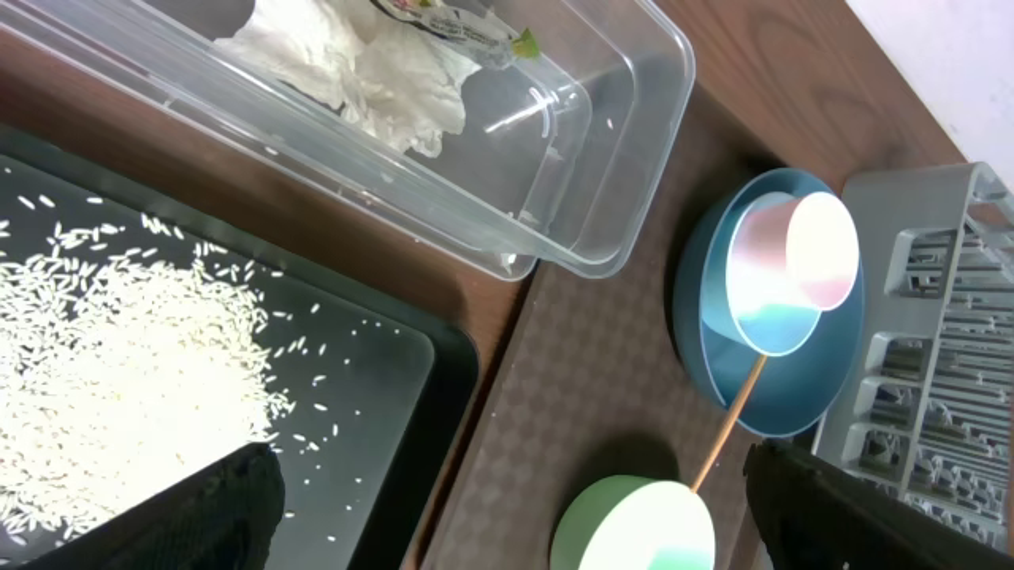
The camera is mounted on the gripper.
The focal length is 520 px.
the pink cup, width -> 0.084m
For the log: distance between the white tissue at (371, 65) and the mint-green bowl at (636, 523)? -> 0.344m
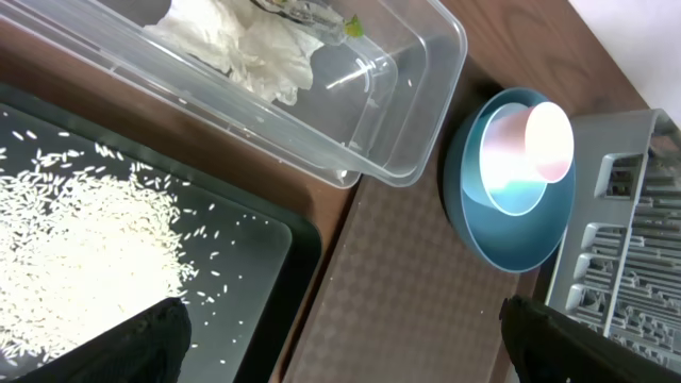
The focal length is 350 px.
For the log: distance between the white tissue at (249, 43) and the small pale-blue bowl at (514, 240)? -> 0.359m
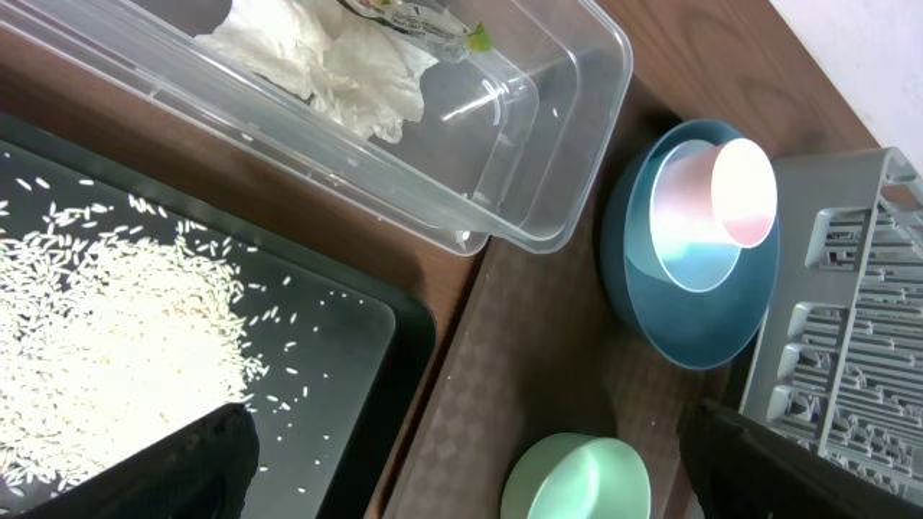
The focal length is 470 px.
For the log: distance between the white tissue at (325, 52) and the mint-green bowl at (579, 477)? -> 0.353m
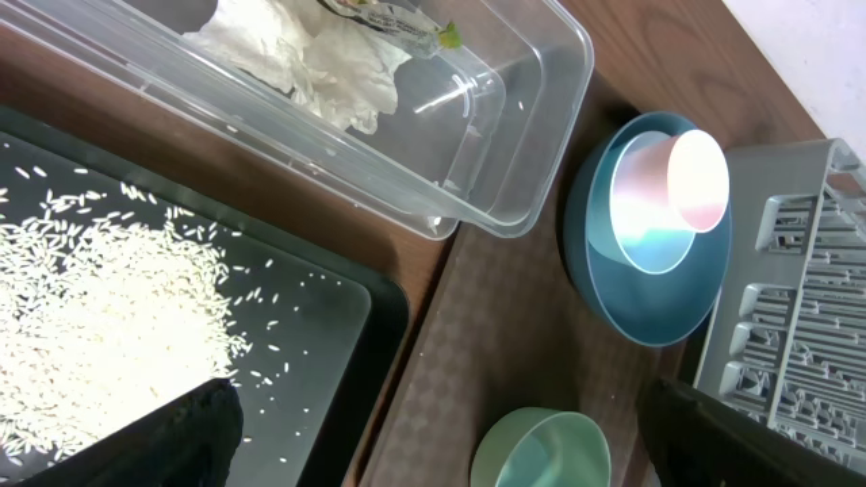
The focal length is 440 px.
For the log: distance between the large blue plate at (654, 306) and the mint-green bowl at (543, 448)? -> 0.167m
